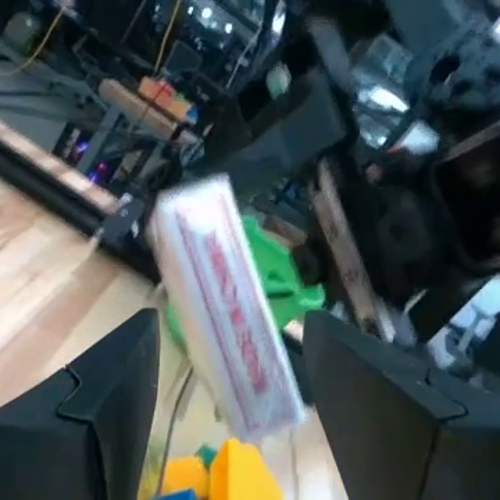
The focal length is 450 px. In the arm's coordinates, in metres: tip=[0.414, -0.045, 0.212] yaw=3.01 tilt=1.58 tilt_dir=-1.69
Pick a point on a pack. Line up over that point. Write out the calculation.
Pack: pixel (224, 318)
Where the gripper would land: (222, 352)
Gap right in the image ≈ -0.003 m
Gap up in the image ≈ 0.006 m
Image right, in the arm's axes = (cos(yaw), sin(yaw)) = (cos(3.01), sin(3.01)) = (-0.991, 0.131)
Image up, in the arm's axes = (-sin(yaw), cos(yaw)) = (-0.131, -0.991)
Move = gap right × image right + gap up × image up = -0.003 × (-0.991, 0.131) + 0.006 × (-0.131, -0.991) = (0.002, -0.006) m
Target = tip + move = (0.414, -0.045) + (0.002, -0.006) = (0.416, -0.051) m
Distance to move = √(0.002² + (-0.006)²) = 0.006 m
Lined up before moving (within 0.02 m)? 0.006 < 0.02, so yes
